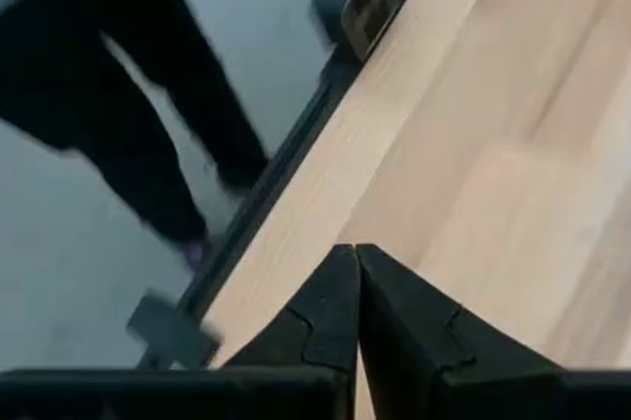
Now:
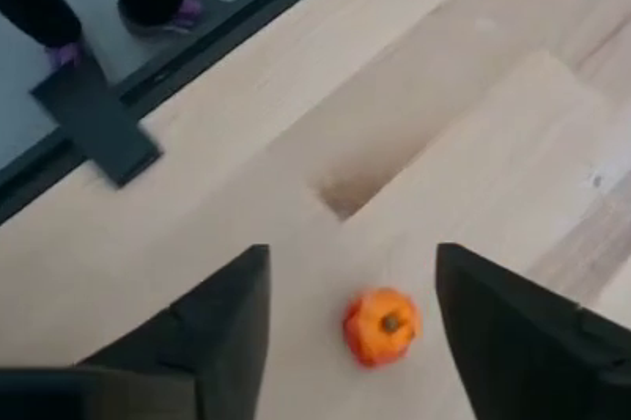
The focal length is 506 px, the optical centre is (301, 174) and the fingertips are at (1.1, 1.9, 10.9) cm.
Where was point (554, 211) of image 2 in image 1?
[551, 281]
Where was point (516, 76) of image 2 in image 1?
[478, 171]
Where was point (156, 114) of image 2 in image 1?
[210, 311]
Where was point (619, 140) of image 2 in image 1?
[590, 192]
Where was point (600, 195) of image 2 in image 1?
[588, 252]
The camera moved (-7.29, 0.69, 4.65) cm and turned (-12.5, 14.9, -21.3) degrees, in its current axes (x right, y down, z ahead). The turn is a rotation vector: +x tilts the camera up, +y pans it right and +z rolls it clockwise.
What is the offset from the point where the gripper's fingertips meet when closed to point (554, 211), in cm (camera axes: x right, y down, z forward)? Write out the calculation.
Match in image 1: (551, 281)
Lens distortion: small
Corrected for the turn = (551, 281) rotated by (12.5, -14.9, 21.3) degrees = (370, 218)
Disparity in x = 370 − 554 = -184 px
Pixels from centre = 370 − 301 = 69 px
Depth = (focal length × move right − pixels from centre × move ahead) / disparity = (506 × (-7.29) − 69 × 4.65) / (-184) = (-3688.74 − 320.85) / (-184) = -4009.59 / (-184) = 21.8 cm
Right of the camera = (x − centre x) × depth / focal length = (554 − 301) × 21.8 / 506 = 10.9 cm
Down from the camera = (y − centre y) × depth / focal length = (211 − 174) × 21.8 / 506 = 1.6 cm
Offset = (right, down, depth) − fingertips = (10.9, 1.6, 21.8) − (1.1, 1.9, 10.9) = (9.8, -0.3, 10.9) cm
Would closing now pinch that exact spot? no
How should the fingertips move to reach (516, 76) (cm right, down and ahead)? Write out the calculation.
Match in image 1: (478, 171)
Lens distortion: small
Corrected for the turn = (478, 171) rotated by (12.5, -14.9, 21.3) degrees = (353, 103)
Disparity in x = 353 − 516 = -163 px
Pixels from centre = 353 − 301 = 52 px
Depth = (focal length × move right − pixels from centre × move ahead) / disparity = (506 × (-7.29) − 52 × 4.65) / (-163) = (-3688.74 − 241.8) / (-163) = -3930.54 / (-163) = 24.1 cm
Right of the camera = (x − centre x) × depth / focal length = (516 − 301) × 24.1 / 506 = 10.2 cm
Down from the camera = (y − centre y) × depth / focal length = (76 − 174) × 24.1 / 506 = -4.7 cm
Offset = (right, down, depth) − fingertips = (10.2, -4.7, 24.1) − (1.1, 1.9, 10.9) = (9.1, -6.6, 13.2) cm
Would closing now pinch that exact spot? no
